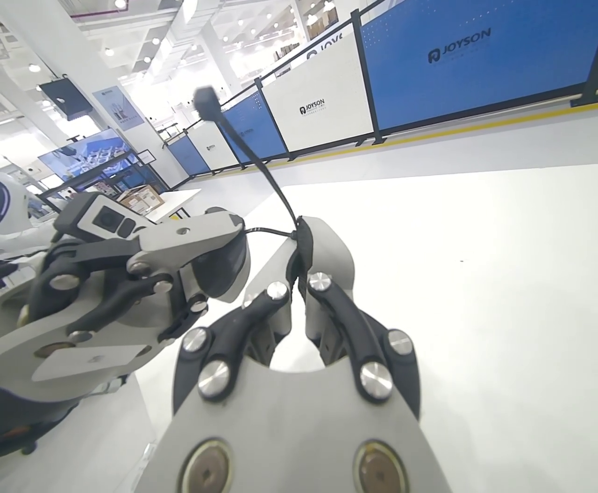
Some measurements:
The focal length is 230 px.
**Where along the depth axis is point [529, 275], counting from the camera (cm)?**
Somewhere near 22.6cm.

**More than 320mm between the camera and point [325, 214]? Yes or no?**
yes

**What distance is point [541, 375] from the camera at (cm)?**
17.0cm, roughly.

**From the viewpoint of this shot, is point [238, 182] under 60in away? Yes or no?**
no

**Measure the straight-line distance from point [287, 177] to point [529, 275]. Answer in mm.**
Approximately 2545mm.

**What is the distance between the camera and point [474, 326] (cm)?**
Somewhere near 21.3cm.

